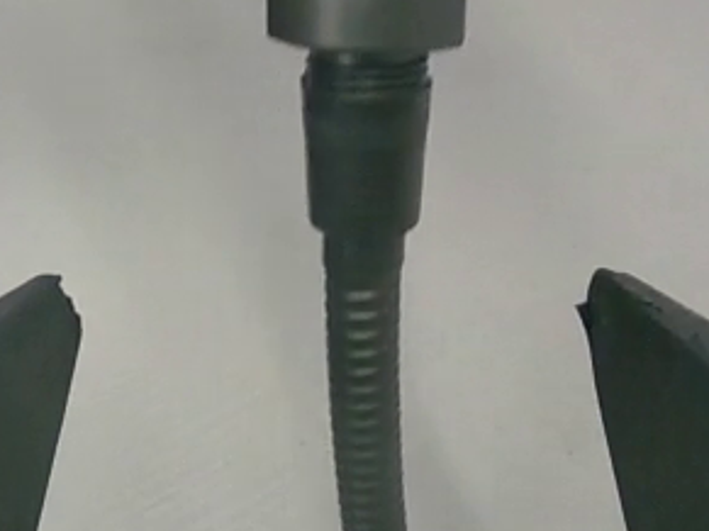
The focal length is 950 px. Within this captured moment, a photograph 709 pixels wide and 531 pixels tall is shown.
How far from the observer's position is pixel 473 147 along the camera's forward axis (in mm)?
402

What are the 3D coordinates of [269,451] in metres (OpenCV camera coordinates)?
(-0.030, 0.064, 0.334)

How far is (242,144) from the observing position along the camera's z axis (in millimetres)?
404

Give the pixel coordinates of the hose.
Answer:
(369, 515)

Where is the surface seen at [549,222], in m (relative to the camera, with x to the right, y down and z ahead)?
(0.078, -0.017, 0.381)

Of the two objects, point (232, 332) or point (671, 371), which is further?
point (232, 332)

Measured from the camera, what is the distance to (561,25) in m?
0.438

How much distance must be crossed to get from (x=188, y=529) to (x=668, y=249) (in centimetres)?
20.8

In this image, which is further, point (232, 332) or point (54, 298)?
point (232, 332)

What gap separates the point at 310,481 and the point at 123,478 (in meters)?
0.064

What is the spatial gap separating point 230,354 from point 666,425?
0.825ft

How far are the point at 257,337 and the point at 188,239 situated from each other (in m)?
0.052

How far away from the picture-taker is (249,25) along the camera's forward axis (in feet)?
1.445

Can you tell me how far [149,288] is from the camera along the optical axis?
36.8 centimetres

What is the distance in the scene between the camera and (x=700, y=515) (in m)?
0.107

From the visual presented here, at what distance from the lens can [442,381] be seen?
347 mm

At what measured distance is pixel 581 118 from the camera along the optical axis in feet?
1.342

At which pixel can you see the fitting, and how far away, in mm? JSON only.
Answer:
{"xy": [364, 137], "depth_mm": 139}
